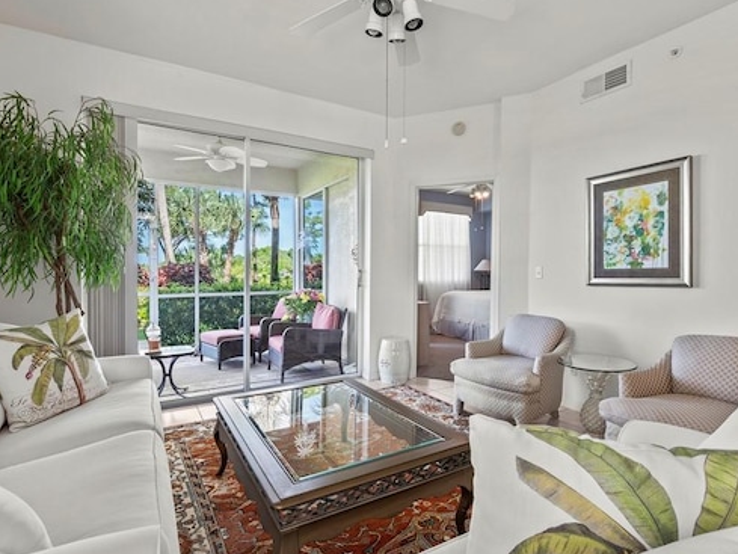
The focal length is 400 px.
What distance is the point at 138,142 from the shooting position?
11.2 ft

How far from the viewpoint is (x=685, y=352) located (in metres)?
2.43

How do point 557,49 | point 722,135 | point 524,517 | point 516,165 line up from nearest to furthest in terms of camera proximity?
point 524,517 → point 722,135 → point 557,49 → point 516,165

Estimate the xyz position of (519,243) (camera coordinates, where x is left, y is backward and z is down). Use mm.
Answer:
(-1462, -3804, -317)

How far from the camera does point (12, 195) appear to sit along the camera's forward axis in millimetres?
2292

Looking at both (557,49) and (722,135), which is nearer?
(722,135)

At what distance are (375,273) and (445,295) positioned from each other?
1.81m

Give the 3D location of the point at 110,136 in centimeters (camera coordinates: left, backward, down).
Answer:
(163, -263, -89)

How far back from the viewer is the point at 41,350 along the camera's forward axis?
6.37 feet

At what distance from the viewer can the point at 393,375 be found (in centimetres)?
417

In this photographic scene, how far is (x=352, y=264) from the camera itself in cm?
455

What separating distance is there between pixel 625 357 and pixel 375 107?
330cm

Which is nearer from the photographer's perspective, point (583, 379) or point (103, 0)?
point (103, 0)

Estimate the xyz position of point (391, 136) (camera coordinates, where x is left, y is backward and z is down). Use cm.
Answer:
(-27, -445, -155)

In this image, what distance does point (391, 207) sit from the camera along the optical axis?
4.46 m

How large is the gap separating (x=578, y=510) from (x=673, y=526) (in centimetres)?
12

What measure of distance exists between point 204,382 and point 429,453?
2.96 meters

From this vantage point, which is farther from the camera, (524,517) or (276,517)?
(276,517)

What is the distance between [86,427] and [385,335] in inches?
121

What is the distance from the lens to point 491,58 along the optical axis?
3142mm

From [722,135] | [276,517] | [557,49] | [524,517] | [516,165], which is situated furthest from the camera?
[516,165]

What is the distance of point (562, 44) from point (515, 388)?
254cm

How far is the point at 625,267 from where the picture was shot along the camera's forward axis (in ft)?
9.92
